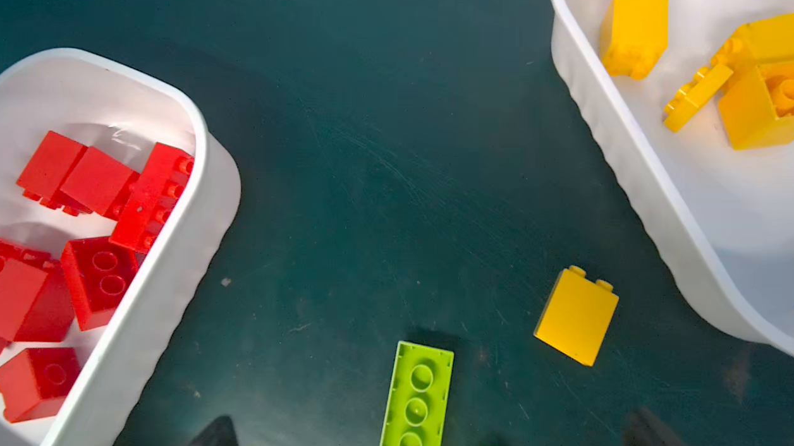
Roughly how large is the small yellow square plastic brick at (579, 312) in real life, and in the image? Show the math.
Actual span ≈ 3.9 cm
Opposite edges: (562, 351), (592, 283)
Span in the image = √((592 - 562)² + (351 - 283)²) = 74 px
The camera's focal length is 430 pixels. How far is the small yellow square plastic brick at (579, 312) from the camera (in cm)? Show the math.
Distance from the camera = focal length · actual span / span in the image = 430 · 3.9 / 74 = 22.7 cm
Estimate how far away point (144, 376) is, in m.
0.25
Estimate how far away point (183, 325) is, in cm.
27.0
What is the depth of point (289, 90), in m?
0.31
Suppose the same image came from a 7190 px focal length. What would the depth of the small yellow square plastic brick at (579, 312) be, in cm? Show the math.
Distance from the camera = focal length · actual span / span in the image = 7190 · 3.9 / 74 = 378.9 cm
